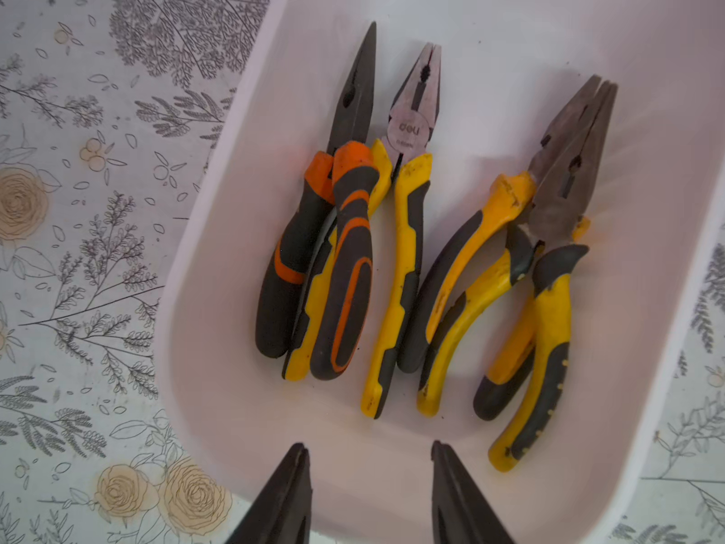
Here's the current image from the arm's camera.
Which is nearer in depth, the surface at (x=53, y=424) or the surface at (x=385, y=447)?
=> Going with the surface at (x=385, y=447).
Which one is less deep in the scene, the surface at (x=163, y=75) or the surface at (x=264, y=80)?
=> The nearer one is the surface at (x=264, y=80).
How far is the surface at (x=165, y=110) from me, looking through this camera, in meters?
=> Somewhere near 0.180 meters.
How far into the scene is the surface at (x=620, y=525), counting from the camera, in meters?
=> Looks like 0.144 meters.
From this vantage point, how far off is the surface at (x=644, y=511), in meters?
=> Roughly 0.143 meters.
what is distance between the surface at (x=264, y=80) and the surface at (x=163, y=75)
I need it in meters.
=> About 0.110 meters.
